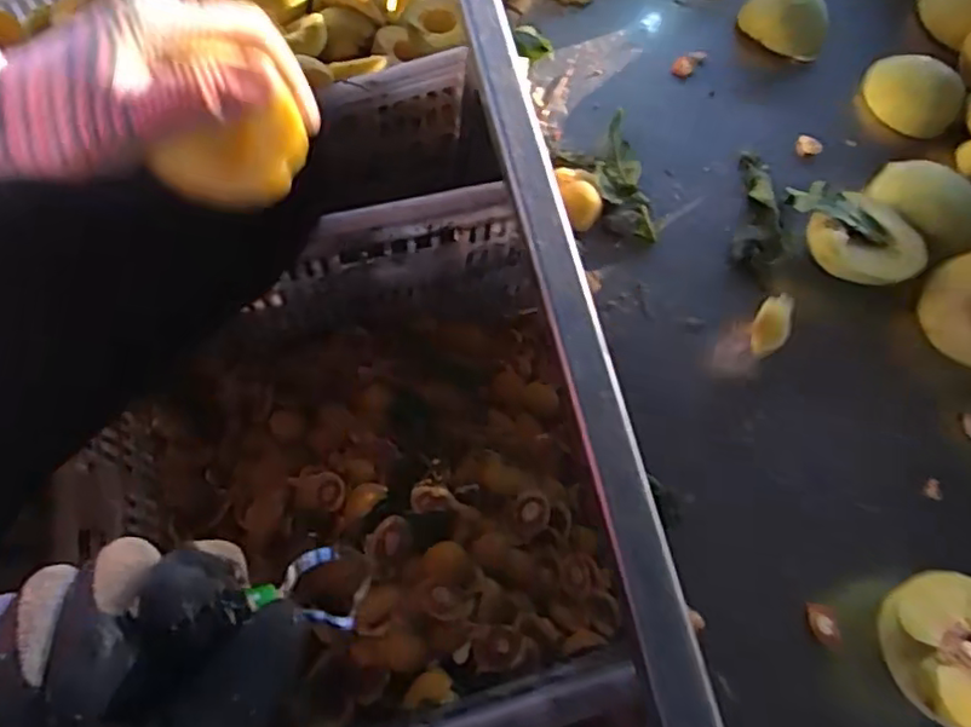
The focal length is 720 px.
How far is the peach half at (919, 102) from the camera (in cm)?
47.4
